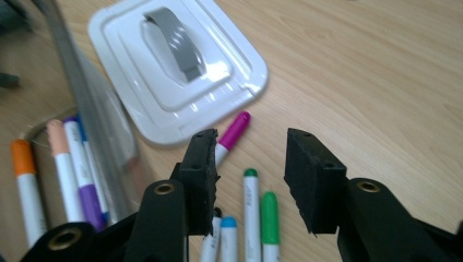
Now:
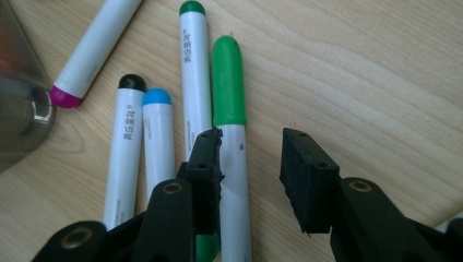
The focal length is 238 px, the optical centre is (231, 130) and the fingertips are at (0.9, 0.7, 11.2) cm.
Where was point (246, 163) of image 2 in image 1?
out of view
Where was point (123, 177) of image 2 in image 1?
out of view
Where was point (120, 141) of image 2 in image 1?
[208, 248]
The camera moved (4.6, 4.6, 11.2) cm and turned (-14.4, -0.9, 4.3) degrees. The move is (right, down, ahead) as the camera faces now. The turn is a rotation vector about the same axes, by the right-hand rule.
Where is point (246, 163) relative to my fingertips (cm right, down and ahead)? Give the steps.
Match in image 1: out of view, so can't triangulate
Depth by eye ≈ 11.9 cm
Right of the camera = (x - centre x) * depth / focal length = (246 - 231) * 11.9 / 238 = 0.8 cm
Down from the camera = (y - centre y) * depth / focal length = (163 - 130) * 11.9 / 238 = 1.6 cm
Offset = (right, down, depth) - fingertips = (0.8, 1.6, 11.9) - (0.9, 0.7, 11.2) = (-0.1, 0.9, 0.7) cm
Between the fingers? maybe
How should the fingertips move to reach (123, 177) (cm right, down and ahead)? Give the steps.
Match in image 1: out of view, so can't triangulate
Depth by eye ≈ 12.0 cm
Right of the camera = (x - centre x) * depth / focal length = (123 - 231) * 12.0 / 238 = -5.4 cm
Down from the camera = (y - centre y) * depth / focal length = (177 - 130) * 12.0 / 238 = 2.4 cm
Offset = (right, down, depth) - fingertips = (-5.4, 2.4, 12.0) - (0.9, 0.7, 11.2) = (-6.3, 1.7, 0.8) cm
Between the fingers? no
